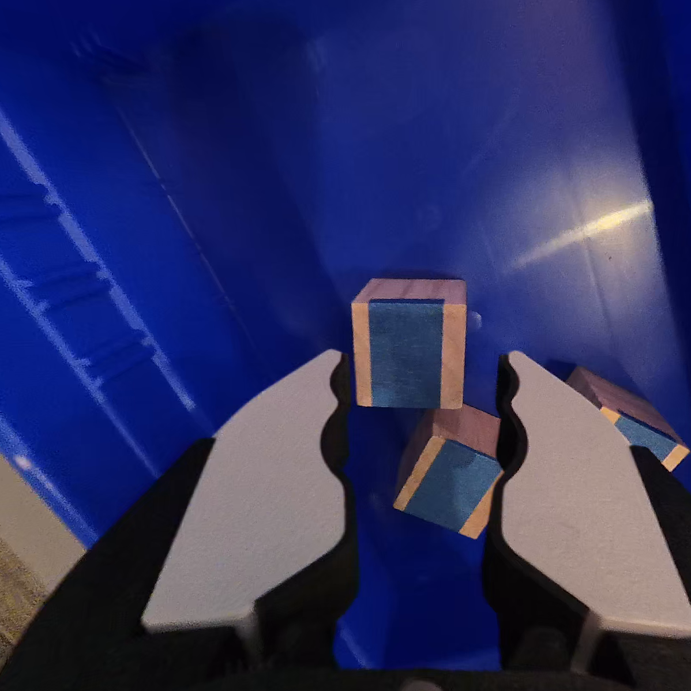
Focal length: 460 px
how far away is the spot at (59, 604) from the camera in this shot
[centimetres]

approximately 6.8 centimeters

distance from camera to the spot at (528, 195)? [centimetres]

approximately 16.9 centimeters

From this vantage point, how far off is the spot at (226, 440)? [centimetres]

approximately 9.6 centimeters

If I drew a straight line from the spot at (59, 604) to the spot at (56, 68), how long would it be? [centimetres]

approximately 16.8 centimeters

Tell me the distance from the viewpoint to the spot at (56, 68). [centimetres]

approximately 17.4 centimeters

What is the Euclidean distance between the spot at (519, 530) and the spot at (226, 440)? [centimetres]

approximately 5.8 centimeters

